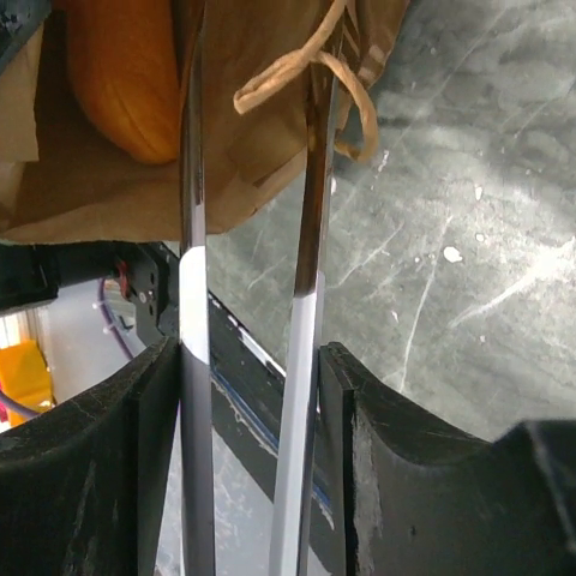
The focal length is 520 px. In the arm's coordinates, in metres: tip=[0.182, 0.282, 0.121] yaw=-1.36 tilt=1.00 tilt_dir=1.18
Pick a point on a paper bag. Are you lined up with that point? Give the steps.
Paper bag: at (59, 189)
Going straight down, the gripper lands at: (252, 351)
Offset right in the image: about -0.152 m
Offset up in the image: about 0.024 m
Image right, in the arm's axes = (cos(yaw), sin(yaw)) = (cos(-1.36), sin(-1.36)) = (0.209, -0.978)
Image up, in the arm's axes = (-sin(yaw), cos(yaw)) = (0.978, 0.209)
Move = offset right * image right + offset up * image up = -0.152 * (0.209, -0.978) + 0.024 * (0.978, 0.209) = (-0.008, 0.154) m
New position = tip + move = (0.182, 0.282) + (-0.008, 0.154) = (0.174, 0.436) m
Length of the move = sqrt((-0.008)^2 + 0.154^2) = 0.154 m
Lined up (within 0.02 m)? 0.154 >= 0.02, so no
